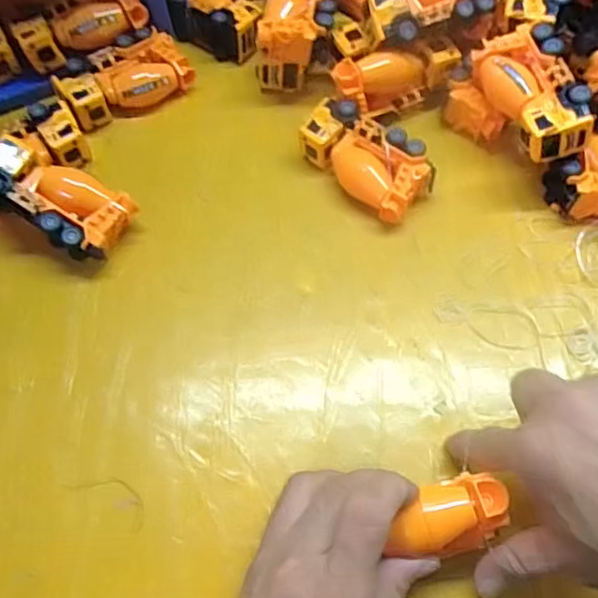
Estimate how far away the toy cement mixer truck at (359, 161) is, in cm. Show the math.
Edges: (312, 110), (425, 196)
Physical size ≈ 10.7 cm
Apparent size = √((425 - 312)² + (196 - 110)²) = 142 px
Focal length ≈ 600 px
Depth = focal length · physical size / apparent size = 600 · 10.7 / 142 = 45.2 cm
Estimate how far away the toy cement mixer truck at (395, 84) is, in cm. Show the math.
Edges: (332, 80), (461, 57)
Physical size ≈ 10.3 cm
Apparent size = √((461 - 332)² + (80 - 57)²) = 131 px
Depth = focal length · physical size / apparent size = 600 · 10.3 / 131 = 47.2 cm
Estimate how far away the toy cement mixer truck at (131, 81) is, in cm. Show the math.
Edges: (71, 110), (186, 58)
Physical size ≈ 10.6 cm
Apparent size = √((186 - 71)² + (110 - 58)²) = 126 px
Depth = focal length · physical size / apparent size = 600 · 10.6 / 126 = 50.5 cm
